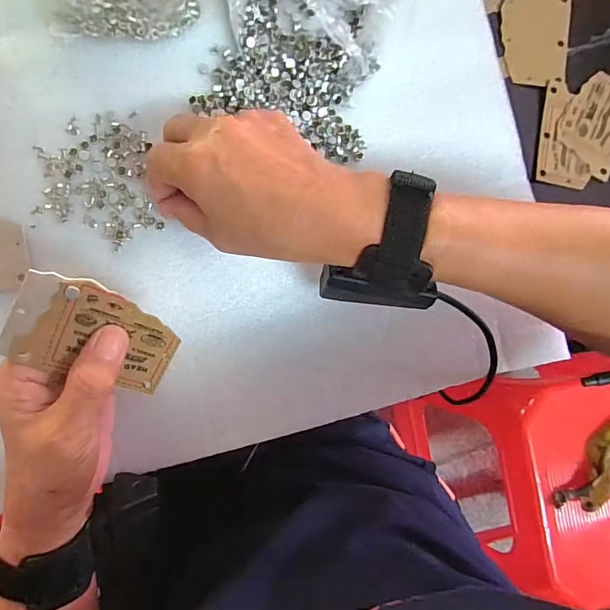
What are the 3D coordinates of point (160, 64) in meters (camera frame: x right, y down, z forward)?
(-0.103, -0.170, 0.316)

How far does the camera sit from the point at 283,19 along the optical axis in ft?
1.093

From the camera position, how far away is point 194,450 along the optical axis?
0.988 ft

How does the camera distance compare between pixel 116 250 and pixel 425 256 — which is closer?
pixel 425 256

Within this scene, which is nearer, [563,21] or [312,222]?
[312,222]

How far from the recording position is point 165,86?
316mm

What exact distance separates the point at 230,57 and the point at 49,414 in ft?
0.875

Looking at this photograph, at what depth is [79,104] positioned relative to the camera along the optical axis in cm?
30.2

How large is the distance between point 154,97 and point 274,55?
90 mm

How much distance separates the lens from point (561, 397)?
678 mm

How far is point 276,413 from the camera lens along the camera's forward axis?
1.030ft

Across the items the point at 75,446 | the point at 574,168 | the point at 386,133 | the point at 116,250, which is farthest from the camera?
the point at 574,168

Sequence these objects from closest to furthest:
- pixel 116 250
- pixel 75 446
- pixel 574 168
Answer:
pixel 75 446 < pixel 116 250 < pixel 574 168

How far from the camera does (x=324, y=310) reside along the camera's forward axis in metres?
0.323

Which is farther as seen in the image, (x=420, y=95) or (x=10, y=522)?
(x=420, y=95)

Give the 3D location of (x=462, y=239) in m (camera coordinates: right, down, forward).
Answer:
(0.074, -0.031, 0.225)

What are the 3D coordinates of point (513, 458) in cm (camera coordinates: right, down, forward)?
(30.0, 22.6, 68.1)

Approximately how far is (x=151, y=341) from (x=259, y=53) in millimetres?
219

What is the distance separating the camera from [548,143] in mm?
379

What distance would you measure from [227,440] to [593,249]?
236 mm

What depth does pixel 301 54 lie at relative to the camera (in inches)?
13.04

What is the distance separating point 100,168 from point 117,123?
0.035 m

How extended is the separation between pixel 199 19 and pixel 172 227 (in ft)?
0.496
